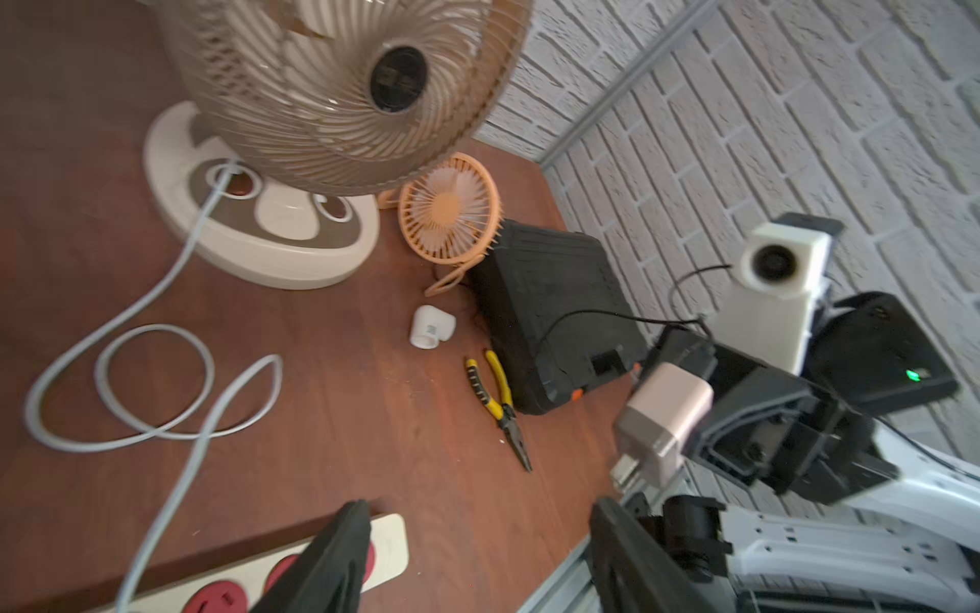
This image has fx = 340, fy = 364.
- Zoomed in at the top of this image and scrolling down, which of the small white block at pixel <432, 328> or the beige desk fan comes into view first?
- The beige desk fan.
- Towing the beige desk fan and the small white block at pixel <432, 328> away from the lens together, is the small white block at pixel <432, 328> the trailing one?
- No.
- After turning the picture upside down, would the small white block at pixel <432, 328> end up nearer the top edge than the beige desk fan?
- Yes.
